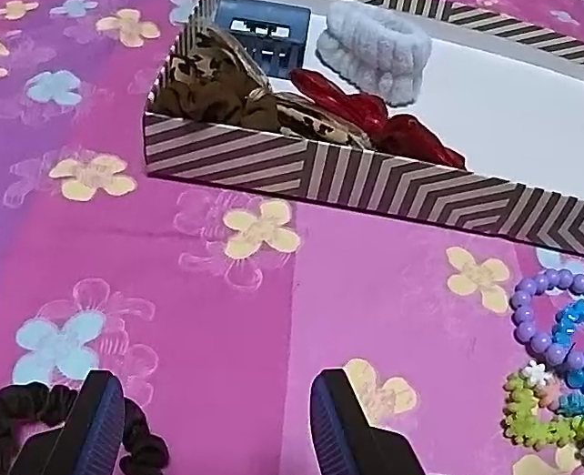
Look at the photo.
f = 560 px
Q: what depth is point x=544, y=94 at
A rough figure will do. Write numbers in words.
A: Forty centimetres.
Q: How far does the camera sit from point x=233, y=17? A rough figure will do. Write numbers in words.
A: Thirty-five centimetres.
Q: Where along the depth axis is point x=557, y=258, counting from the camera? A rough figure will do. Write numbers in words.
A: Twenty-eight centimetres.
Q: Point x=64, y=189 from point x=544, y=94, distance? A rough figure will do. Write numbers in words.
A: Thirty-six centimetres.
